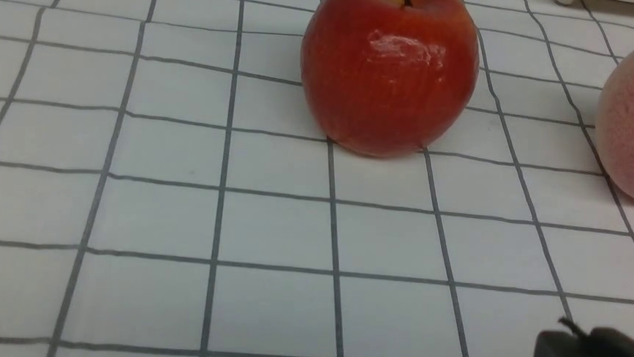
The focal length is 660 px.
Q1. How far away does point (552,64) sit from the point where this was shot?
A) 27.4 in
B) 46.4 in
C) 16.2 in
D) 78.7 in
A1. C

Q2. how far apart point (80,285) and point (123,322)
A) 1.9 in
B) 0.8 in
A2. B

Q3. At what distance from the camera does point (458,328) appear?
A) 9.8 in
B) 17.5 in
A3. A

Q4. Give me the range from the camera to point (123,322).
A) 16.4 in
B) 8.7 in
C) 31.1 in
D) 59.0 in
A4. B

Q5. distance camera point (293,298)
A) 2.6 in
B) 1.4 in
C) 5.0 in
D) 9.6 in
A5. D

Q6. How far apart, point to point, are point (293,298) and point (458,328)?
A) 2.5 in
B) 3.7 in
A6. A

